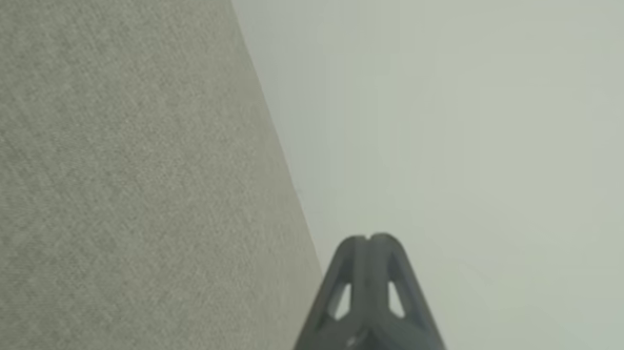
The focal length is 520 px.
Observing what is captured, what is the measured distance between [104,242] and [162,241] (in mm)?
37

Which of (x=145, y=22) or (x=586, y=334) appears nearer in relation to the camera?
(x=145, y=22)

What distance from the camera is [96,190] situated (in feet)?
0.713

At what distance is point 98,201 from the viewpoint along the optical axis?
0.217m

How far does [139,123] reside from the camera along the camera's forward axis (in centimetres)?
25.1

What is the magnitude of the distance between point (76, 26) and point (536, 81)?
49.8 cm

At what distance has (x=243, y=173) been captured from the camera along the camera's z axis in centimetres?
34.9

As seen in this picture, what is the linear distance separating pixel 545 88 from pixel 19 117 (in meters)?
0.539

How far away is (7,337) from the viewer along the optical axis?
170 mm

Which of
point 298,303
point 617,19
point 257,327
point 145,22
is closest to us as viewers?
point 145,22

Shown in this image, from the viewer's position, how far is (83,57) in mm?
224

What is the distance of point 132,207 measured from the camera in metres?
0.235

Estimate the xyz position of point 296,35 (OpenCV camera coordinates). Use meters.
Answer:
(-0.017, -0.157, 0.602)

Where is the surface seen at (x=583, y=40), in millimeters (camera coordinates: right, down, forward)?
(295, -149, 543)

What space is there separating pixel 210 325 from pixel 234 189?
8.8 centimetres

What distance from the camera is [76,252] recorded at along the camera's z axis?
20.2cm

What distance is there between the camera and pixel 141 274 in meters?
0.234

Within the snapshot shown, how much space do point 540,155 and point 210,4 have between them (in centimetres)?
44.4

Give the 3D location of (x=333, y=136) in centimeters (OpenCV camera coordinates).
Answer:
(2.6, -4.9, 65.6)

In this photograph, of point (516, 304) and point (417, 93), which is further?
point (516, 304)

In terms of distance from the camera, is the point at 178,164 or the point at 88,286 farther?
the point at 178,164

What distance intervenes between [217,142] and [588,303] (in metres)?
0.648

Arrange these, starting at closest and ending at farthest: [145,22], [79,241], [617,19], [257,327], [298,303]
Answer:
[79,241] → [145,22] → [257,327] → [298,303] → [617,19]
